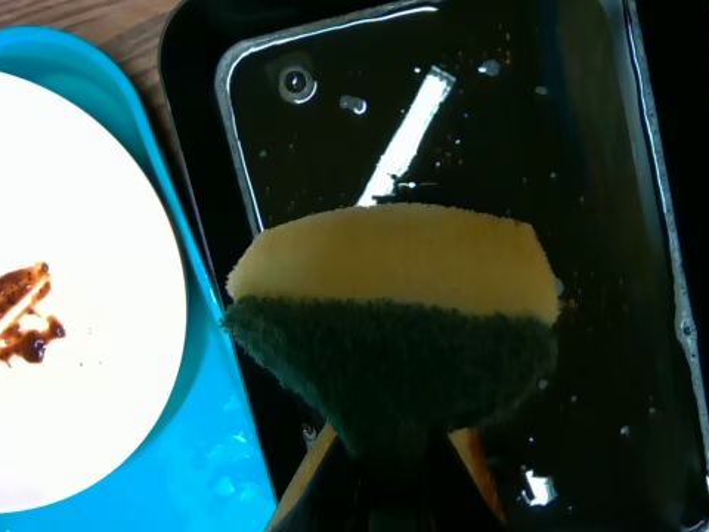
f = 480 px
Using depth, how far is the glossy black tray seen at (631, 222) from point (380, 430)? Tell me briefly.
approx 16.9 centimetres

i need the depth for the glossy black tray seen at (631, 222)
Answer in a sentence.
The glossy black tray seen at (631, 222) sits about 19.1 centimetres away.

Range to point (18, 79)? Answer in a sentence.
The depth is 19.9 centimetres.

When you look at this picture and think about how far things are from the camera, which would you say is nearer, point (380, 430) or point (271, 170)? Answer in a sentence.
Point (380, 430) is closer.

